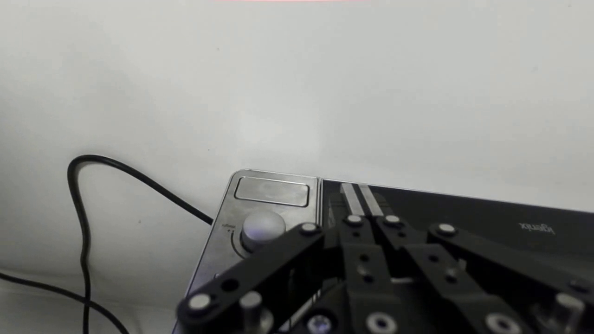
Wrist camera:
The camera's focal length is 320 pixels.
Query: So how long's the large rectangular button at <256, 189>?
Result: about 6.0 centimeters
